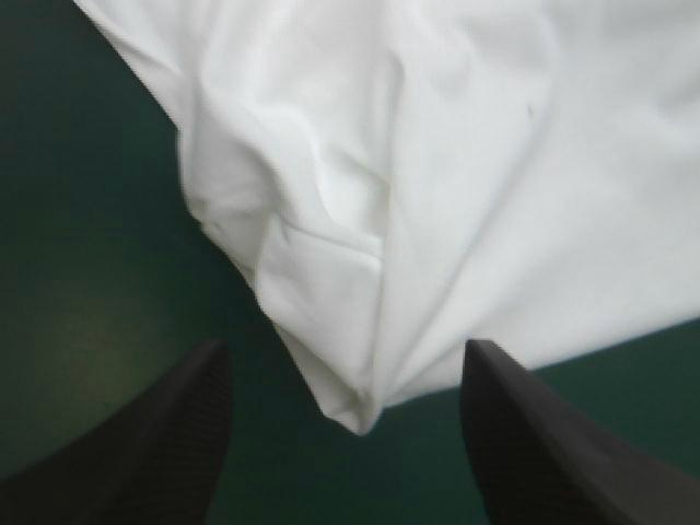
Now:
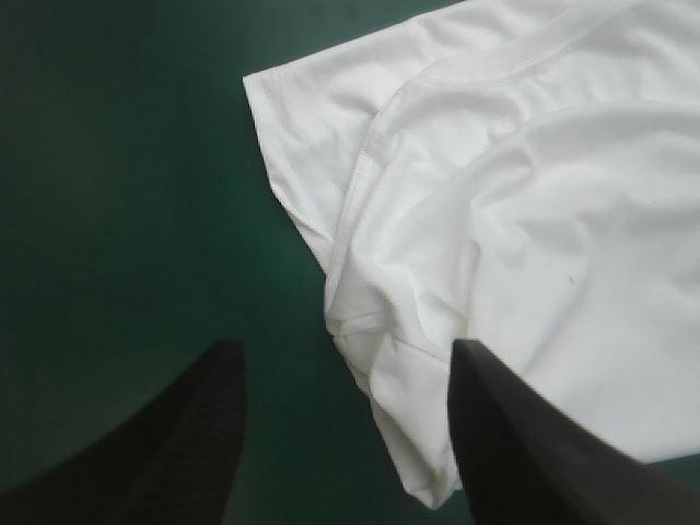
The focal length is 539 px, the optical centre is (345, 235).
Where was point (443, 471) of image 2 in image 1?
[367, 392]
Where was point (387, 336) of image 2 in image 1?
[274, 219]
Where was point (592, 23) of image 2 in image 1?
out of view
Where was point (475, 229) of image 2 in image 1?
[396, 40]
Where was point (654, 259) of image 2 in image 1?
[639, 71]
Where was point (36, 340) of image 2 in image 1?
out of view
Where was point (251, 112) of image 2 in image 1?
out of view
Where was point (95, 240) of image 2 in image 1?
out of view
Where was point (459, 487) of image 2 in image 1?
[390, 397]
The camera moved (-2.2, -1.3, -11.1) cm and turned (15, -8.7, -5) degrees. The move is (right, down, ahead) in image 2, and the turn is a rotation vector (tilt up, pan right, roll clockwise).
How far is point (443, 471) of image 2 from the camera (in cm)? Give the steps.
In image 1: (367, 392)
Lens distortion: small
Without the rotation = (367, 392) rotated by (-15, 8.7, 5) degrees = (436, 572)
Parallax in y = 572 - 471 = 101 px
Pixels from centre = 572 - 235 = 337 px
Depth = (focal length · move down - pixels from centre · move ahead) / parallax = (539 · (-1.3) - 337 · (-11.1)) / 101 = (-700.7 - (-3740.7)) / 101 = 3040 / 101 = 30.1 cm
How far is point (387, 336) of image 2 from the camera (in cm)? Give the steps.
In image 1: (274, 219)
Lens distortion: small
Without the rotation = (274, 219) rotated by (-15, 8.7, 5) degrees = (351, 359)
Parallax in x = 351 - 387 = -36 px
Pixels from centre = 351 - 345 = 6 px
Depth = (focal length · move right - pixels from centre · move ahead) / parallax = (539 · (-2.2) - 6 · (-11.1)) / (-36) = (-1185.8 - (-66.6)) / (-36) = -1119.2 / (-36) = 31.1 cm
